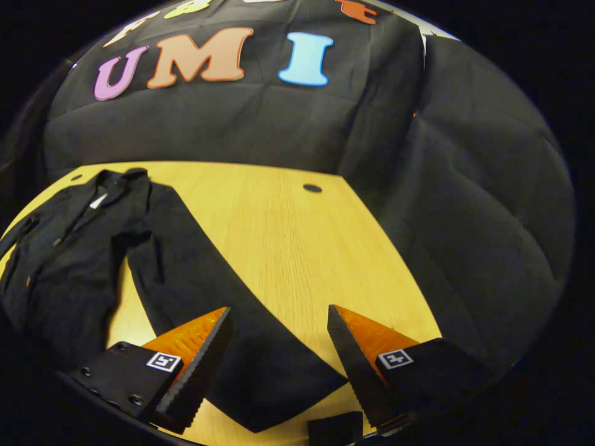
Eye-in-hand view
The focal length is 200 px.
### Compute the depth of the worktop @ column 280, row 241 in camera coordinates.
349mm

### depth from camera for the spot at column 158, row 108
503mm

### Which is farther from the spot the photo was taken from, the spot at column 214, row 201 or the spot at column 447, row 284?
the spot at column 447, row 284

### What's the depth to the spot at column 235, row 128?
621mm

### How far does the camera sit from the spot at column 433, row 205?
698mm

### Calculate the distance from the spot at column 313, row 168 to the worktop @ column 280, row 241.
500mm

